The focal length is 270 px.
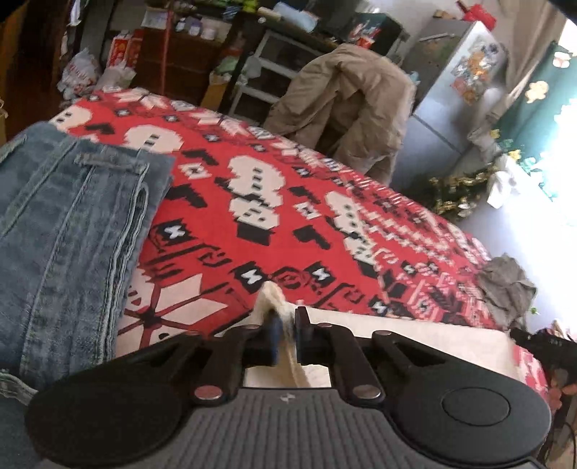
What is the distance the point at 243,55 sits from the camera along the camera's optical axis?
3.568ft

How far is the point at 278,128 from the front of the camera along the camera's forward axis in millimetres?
1041

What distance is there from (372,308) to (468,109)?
1.703m

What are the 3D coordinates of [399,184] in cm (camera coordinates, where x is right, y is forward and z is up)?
(73.9, 164.1, 44.3)

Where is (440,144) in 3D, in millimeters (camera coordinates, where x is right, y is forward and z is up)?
(972, 1415, 686)

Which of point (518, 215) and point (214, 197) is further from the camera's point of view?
point (518, 215)

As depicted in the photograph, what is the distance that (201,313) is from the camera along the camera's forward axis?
0.163 meters

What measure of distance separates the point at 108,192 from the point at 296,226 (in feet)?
0.590

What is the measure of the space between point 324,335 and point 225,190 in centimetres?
19.8

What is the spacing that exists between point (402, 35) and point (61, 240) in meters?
2.211

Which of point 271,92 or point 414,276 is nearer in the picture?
point 414,276

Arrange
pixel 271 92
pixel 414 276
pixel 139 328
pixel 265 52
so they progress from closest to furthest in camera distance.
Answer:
pixel 139 328 < pixel 414 276 < pixel 265 52 < pixel 271 92

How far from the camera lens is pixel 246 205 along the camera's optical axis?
256mm

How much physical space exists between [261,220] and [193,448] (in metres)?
0.223

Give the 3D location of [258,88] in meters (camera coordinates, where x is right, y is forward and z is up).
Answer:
(-0.196, 1.486, 1.044)

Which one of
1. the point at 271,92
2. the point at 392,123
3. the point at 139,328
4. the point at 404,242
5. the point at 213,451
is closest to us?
the point at 213,451

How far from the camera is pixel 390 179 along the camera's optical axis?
1120mm

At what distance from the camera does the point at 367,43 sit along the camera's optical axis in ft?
3.641

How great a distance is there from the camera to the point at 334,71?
81.8 centimetres

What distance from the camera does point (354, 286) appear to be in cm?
25.4

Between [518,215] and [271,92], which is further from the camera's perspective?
[271,92]

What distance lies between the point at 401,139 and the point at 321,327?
100.7 cm

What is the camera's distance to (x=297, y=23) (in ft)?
3.169
